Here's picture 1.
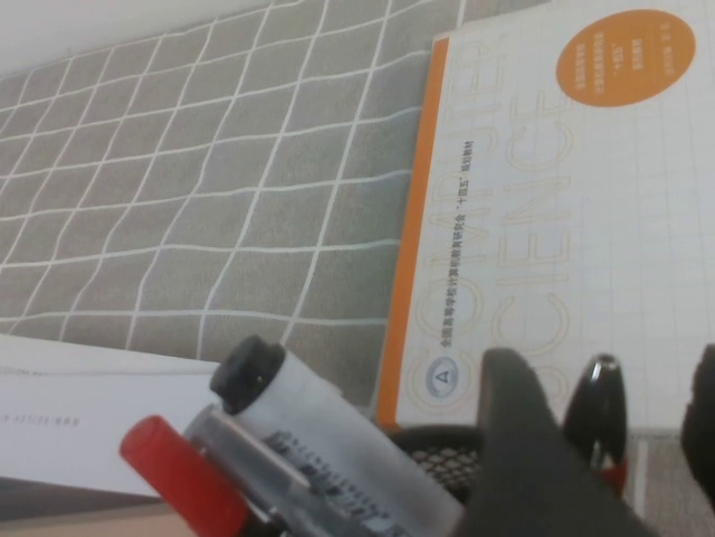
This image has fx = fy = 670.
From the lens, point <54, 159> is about 48.1cm away.
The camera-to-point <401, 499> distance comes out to 12.8cm.
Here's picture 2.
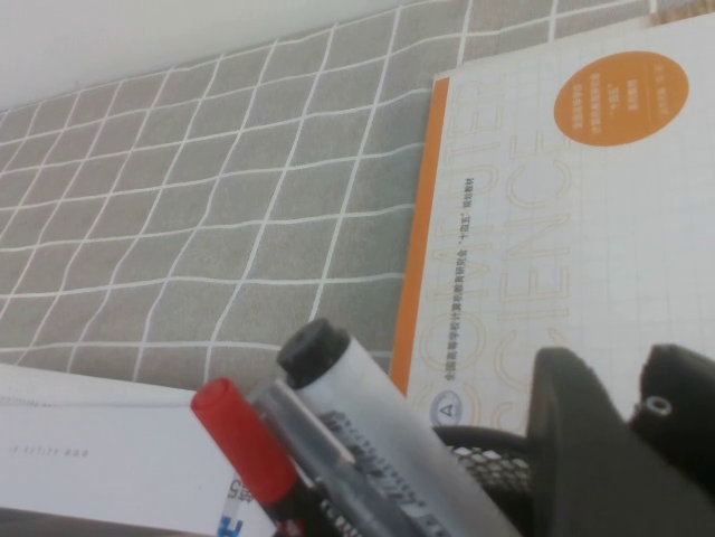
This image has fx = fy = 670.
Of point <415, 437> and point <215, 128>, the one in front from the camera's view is point <415, 437>.
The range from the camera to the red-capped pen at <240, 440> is 13.0cm.
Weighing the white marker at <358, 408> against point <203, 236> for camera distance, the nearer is the white marker at <358, 408>.
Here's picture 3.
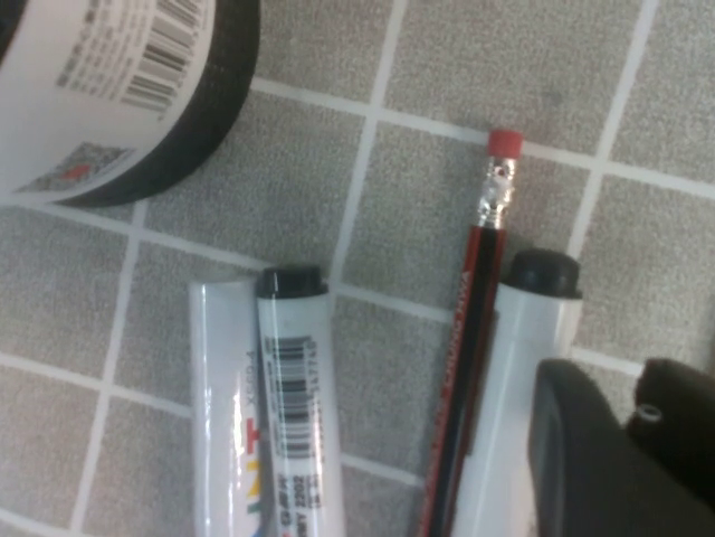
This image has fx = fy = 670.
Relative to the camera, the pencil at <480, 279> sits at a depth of 14.2cm.
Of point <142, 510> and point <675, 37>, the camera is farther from point <142, 510>.
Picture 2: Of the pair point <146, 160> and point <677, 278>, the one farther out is point <146, 160>.
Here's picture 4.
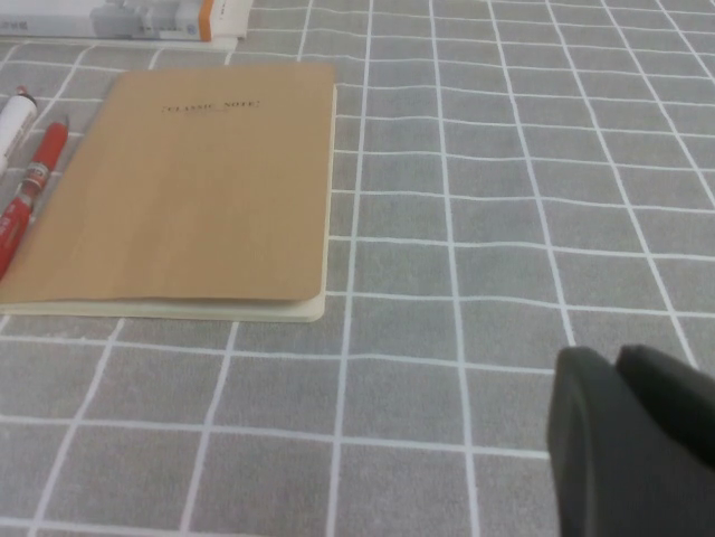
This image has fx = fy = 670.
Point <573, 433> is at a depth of 10.6cm.
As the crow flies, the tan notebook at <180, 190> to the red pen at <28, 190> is 7.5cm.
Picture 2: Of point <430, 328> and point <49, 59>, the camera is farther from point <49, 59>.
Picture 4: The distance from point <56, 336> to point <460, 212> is 19.7cm.
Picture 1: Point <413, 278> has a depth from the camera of 26.3cm.
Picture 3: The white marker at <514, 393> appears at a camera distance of 13.7cm.
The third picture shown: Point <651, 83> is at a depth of 13.7cm.
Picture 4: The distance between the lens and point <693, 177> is 37.2cm.
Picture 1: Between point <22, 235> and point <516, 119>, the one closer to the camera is point <516, 119>.
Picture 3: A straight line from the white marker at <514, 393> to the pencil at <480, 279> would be 2.4cm long.
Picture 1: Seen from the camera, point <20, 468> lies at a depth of 28.3cm.
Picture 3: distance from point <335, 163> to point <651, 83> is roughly 6.7cm
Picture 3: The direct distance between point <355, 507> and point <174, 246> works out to 7.5cm.
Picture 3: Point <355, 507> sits 16.1cm from the camera.
